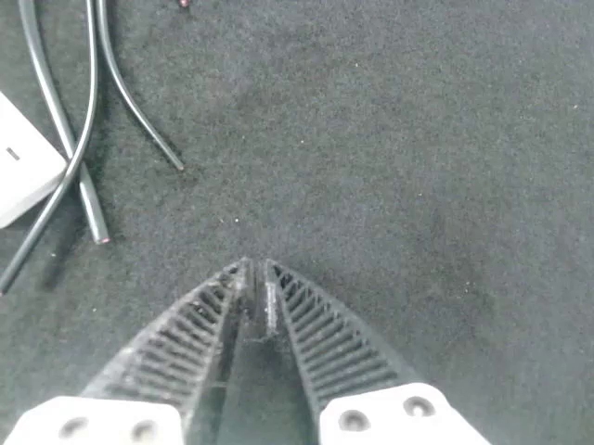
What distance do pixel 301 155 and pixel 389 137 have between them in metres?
0.038

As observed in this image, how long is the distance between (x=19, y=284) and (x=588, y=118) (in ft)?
0.793

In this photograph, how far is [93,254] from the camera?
135 millimetres

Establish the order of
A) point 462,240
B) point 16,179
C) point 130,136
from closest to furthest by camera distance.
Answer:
point 16,179
point 130,136
point 462,240

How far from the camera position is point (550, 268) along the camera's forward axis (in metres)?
0.176

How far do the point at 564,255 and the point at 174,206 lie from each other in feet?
0.528

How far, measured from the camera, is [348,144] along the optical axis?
0.540 ft

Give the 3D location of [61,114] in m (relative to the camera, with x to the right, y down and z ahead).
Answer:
(-0.076, -0.034, 0.140)

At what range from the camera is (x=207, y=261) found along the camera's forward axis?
0.470 feet

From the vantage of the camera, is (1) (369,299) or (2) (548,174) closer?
(1) (369,299)

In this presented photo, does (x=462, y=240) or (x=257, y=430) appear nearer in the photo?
(x=257, y=430)

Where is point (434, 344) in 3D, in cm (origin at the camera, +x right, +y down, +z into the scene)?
(5.3, 4.8, 15.8)

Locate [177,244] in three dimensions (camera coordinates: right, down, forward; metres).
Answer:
(-0.038, 0.009, 0.142)

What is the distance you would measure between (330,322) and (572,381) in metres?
0.128

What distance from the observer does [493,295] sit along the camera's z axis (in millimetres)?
167

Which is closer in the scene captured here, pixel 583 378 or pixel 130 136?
pixel 130 136

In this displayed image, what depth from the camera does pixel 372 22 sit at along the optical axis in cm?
17.8

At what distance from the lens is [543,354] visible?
0.551ft

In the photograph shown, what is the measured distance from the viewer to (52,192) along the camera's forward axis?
133 mm

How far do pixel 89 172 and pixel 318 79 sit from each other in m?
0.091

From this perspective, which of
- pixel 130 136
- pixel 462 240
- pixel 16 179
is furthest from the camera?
pixel 462 240

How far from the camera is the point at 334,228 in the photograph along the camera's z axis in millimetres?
157

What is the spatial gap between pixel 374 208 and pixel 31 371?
0.125 m
